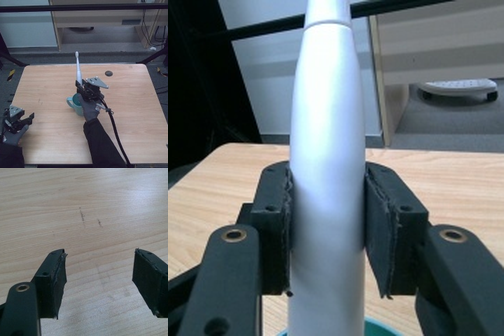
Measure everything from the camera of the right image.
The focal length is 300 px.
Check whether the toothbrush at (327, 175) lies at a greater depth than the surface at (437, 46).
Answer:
no
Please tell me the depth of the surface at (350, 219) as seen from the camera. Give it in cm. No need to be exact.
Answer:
around 9 centimeters
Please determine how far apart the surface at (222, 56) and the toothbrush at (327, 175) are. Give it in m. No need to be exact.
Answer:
around 1.46 meters
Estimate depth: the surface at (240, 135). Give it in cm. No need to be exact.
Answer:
around 146 centimeters
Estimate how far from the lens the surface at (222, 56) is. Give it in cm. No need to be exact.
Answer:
around 135 centimeters
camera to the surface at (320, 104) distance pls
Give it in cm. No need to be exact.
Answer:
around 9 centimeters
